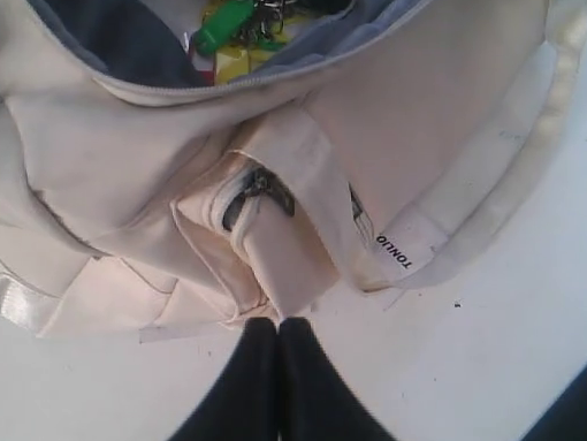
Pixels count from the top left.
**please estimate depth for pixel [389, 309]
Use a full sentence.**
In this image, the depth of pixel [389, 309] is roughly 14.8 in.

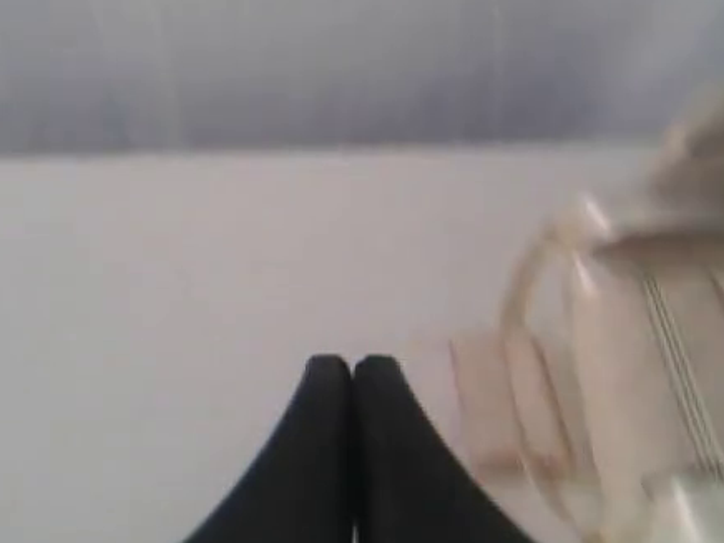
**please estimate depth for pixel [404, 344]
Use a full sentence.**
In this image, the depth of pixel [404, 344] is roughly 21.4 in.

